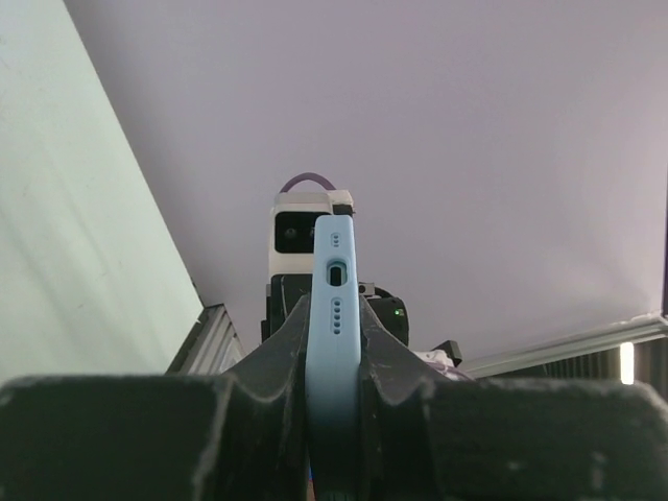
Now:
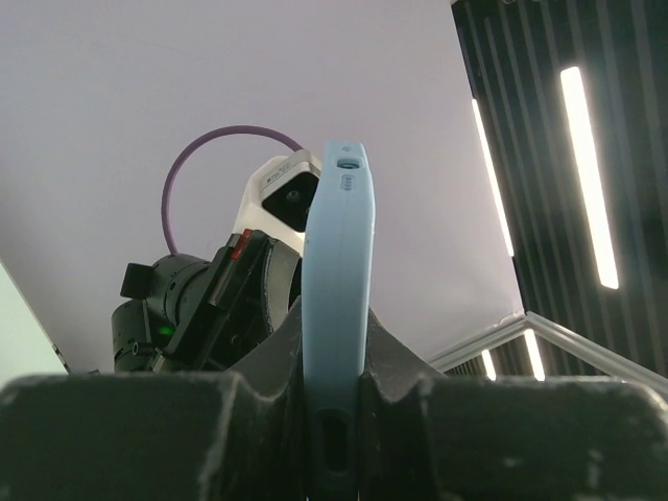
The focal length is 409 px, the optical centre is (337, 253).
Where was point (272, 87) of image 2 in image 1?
[433, 34]
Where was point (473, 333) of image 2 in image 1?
[593, 327]
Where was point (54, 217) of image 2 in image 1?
[197, 157]
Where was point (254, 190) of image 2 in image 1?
moved
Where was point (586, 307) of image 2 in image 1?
out of view
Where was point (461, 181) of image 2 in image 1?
[628, 162]
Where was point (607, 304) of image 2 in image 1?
out of view
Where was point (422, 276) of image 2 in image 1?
[553, 260]
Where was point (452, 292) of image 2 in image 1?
[582, 282]
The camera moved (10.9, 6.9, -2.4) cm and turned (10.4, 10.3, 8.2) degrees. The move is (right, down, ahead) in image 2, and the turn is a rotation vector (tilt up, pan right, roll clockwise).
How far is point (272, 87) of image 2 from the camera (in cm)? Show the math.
In image 1: (433, 34)
Lens distortion: small
Without the rotation = (433, 34) rotated by (-10.4, -10.3, -8.2) degrees = (330, 120)
Shift in x = 330 - 272 = 58 px
Pixels from centre = 330 - 337 = -7 px
Depth = (focal length × move right - pixels from centre × move ahead) / shift = (409 × 10.9 - (-7) × (-2.4)) / 58 = (4458.1 - 16.8) / 58 = 4441.3 / 58 = 76.6 cm
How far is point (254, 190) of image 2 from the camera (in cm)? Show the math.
In image 1: it moved, so can't triangulate
Estimated depth ≈ 26.6 cm
